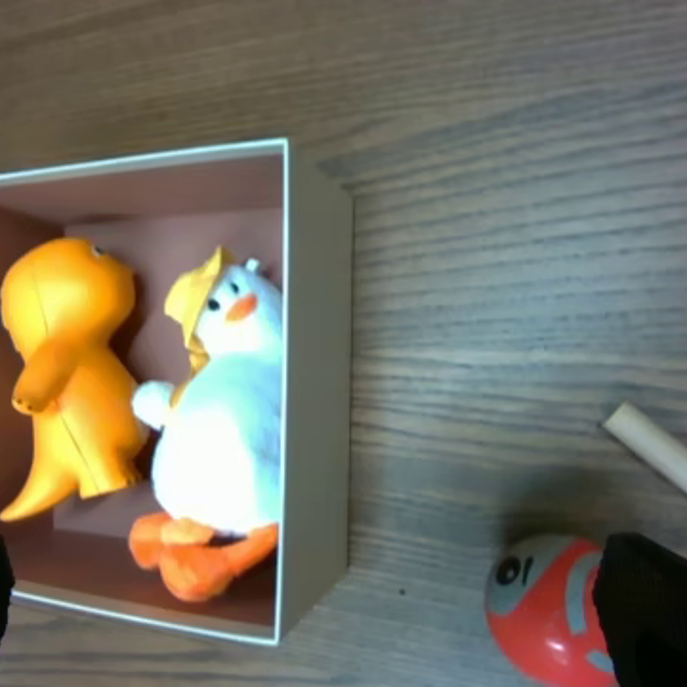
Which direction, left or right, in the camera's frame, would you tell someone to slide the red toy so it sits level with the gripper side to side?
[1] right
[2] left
2
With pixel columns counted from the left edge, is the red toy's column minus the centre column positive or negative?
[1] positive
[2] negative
1
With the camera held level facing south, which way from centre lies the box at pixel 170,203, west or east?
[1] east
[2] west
1
